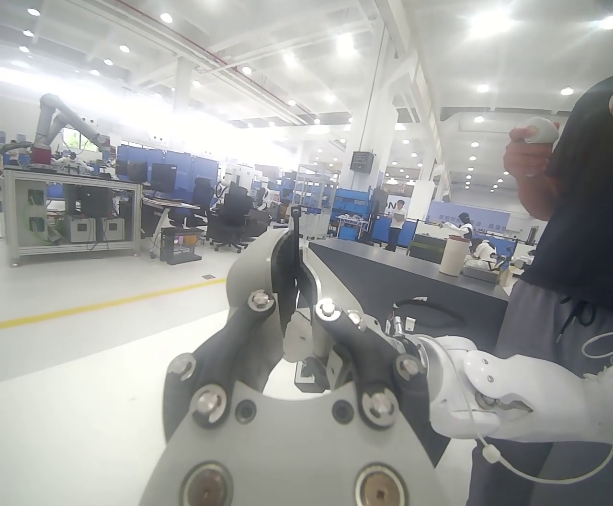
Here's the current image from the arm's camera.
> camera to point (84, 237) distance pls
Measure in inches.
101.4 in
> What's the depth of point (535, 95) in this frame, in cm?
438.7 cm
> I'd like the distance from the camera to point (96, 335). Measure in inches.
58.9 in
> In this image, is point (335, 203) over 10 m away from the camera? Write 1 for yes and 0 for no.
0
